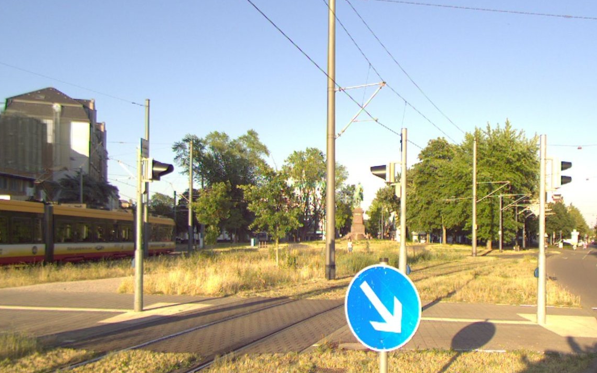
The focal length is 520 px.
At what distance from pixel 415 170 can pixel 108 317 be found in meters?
72.8

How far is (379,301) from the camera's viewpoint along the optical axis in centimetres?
364

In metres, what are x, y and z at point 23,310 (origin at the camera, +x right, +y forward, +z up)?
(-5.06, 9.78, -2.22)

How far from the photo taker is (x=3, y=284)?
14.1 m

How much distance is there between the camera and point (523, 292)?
13.3m

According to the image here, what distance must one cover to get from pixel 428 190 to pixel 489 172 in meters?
14.3

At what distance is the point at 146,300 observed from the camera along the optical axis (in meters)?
11.3

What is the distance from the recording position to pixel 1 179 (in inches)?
3122

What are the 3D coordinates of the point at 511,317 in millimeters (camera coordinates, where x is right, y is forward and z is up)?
(4072, 9459, -2402)

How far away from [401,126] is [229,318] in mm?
4748

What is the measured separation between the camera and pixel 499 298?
12544 millimetres

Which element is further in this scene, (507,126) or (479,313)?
(507,126)

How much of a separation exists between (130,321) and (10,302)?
11.6 feet

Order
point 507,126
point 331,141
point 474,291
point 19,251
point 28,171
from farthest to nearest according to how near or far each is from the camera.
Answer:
point 28,171 > point 507,126 > point 19,251 > point 331,141 > point 474,291

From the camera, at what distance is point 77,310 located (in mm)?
9808

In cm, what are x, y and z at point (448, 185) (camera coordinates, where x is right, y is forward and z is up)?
(2029, 6865, 9)

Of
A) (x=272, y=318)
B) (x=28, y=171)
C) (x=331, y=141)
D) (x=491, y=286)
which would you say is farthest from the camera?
(x=28, y=171)

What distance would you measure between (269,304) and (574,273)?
18351mm

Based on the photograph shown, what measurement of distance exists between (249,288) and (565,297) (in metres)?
8.12

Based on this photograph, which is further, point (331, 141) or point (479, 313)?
point (331, 141)

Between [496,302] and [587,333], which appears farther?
[496,302]

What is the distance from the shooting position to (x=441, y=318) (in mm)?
9185

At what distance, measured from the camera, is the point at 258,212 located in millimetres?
23834
